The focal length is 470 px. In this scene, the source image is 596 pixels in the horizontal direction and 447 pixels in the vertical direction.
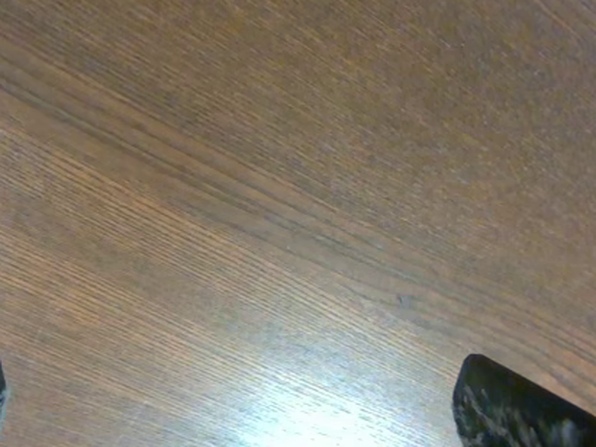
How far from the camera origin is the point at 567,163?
0.273 m

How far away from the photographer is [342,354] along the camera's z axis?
26.1 cm

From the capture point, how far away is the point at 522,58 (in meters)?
0.250

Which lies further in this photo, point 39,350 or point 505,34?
point 505,34

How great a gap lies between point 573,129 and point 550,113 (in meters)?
0.018

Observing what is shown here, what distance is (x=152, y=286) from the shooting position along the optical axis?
0.223 meters

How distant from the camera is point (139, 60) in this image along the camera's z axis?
19.7 centimetres

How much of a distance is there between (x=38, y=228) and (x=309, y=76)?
0.143m

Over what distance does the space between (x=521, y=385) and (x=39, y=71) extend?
201 millimetres

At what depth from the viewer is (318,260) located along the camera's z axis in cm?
24.4

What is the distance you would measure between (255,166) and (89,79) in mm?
84

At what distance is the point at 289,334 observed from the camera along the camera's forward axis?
0.819ft

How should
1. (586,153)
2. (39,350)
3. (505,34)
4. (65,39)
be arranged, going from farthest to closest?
1. (586,153)
2. (505,34)
3. (39,350)
4. (65,39)

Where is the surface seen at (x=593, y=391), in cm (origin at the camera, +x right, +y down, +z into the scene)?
(18.2, 10.4, 31.8)

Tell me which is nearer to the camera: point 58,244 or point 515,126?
point 58,244

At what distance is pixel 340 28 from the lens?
220 millimetres

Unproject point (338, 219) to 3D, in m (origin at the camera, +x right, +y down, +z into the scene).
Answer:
(0.020, -0.002, 0.242)

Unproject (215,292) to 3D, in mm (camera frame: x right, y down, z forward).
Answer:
(-42, 34, 232)

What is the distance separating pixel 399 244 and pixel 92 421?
7.17 inches

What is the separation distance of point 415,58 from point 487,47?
0.039m

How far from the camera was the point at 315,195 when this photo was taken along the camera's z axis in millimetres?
235

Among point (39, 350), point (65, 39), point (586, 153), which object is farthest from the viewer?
point (586, 153)

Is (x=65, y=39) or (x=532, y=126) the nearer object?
(x=65, y=39)
